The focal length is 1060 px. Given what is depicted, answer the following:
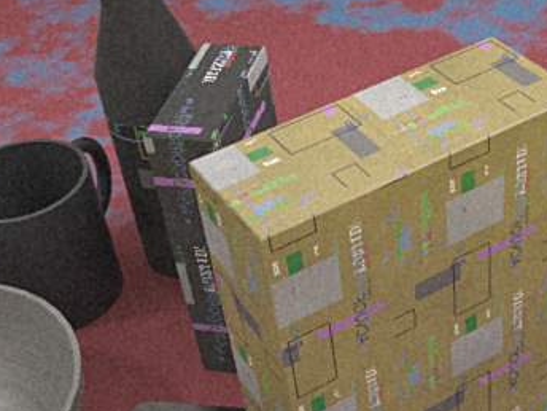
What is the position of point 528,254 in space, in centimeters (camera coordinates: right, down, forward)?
(11.1, 2.1, 45.3)

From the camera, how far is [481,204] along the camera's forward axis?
0.421m

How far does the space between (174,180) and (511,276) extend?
0.171 m

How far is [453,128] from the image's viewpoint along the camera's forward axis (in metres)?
0.409

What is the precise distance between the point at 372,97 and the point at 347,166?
0.047 m

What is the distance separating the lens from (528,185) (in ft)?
1.408

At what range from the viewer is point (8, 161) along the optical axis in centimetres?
66.0

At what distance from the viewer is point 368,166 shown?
39.7 centimetres

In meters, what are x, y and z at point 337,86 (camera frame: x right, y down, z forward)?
(0.050, -0.092, 0.827)

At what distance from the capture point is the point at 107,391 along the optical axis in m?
0.605

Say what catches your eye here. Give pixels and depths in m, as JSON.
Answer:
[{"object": "mug", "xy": [50, 239], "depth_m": 0.607}, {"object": "box", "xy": [398, 284], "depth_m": 0.420}]

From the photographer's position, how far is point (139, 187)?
634mm

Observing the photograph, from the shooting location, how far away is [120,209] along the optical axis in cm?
73.9
